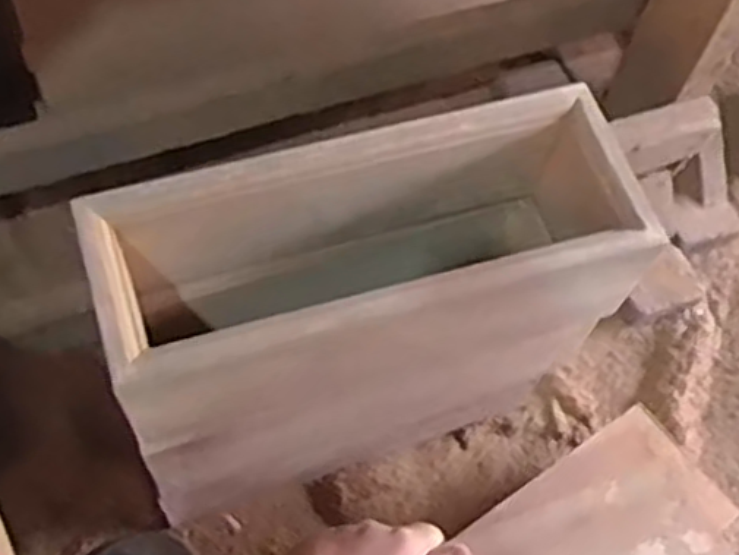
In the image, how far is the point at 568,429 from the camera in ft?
3.20

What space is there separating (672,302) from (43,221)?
2.387 feet

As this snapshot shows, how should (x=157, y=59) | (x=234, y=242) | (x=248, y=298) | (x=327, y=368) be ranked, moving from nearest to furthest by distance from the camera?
1. (x=327, y=368)
2. (x=234, y=242)
3. (x=248, y=298)
4. (x=157, y=59)

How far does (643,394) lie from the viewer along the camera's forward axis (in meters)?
1.01

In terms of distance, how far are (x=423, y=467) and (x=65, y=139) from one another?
482 mm

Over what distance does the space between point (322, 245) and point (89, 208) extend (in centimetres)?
21.3

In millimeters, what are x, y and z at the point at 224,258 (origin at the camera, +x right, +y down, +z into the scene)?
(-117, -15, 729)

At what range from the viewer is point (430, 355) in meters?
0.69

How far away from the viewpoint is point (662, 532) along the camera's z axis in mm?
616

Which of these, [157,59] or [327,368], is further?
[157,59]

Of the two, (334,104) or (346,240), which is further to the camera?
(334,104)

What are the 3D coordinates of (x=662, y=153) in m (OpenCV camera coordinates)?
(0.295, -0.125, 0.929)

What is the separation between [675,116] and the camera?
917 millimetres

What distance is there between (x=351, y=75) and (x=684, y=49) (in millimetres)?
331

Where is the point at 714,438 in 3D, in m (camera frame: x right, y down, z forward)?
(0.372, 0.174, 0.984)

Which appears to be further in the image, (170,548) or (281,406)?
(170,548)

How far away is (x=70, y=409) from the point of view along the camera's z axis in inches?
30.99

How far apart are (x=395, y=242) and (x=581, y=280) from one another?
0.664ft

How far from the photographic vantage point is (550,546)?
607 millimetres

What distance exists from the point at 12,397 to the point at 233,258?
232 millimetres

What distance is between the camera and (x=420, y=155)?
0.69 metres

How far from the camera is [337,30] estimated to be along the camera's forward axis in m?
1.14

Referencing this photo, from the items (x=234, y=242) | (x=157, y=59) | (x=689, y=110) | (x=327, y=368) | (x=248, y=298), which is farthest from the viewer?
(x=157, y=59)
